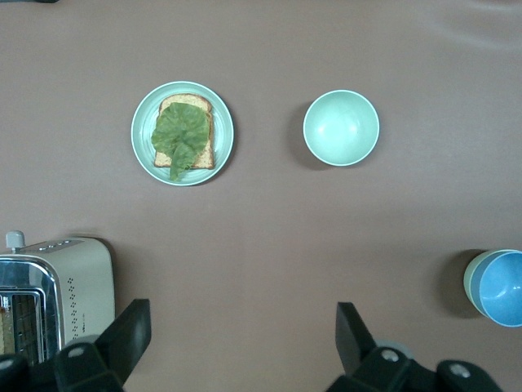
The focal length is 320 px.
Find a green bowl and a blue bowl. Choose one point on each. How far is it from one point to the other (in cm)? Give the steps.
Green bowl: at (470, 282), depth ≈ 57.7 cm
Blue bowl: at (502, 287), depth ≈ 59.2 cm
Gap in the image plane ≈ 7.3 cm
Depth gap = 59.2 - 57.7 = 1.5 cm
Total distance = √(gap in the image plane² + depth gap²) = √(7.3² + 1.5²) = 7.5 cm
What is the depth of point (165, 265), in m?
0.646
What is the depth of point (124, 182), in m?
0.640
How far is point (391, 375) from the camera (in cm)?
9.4
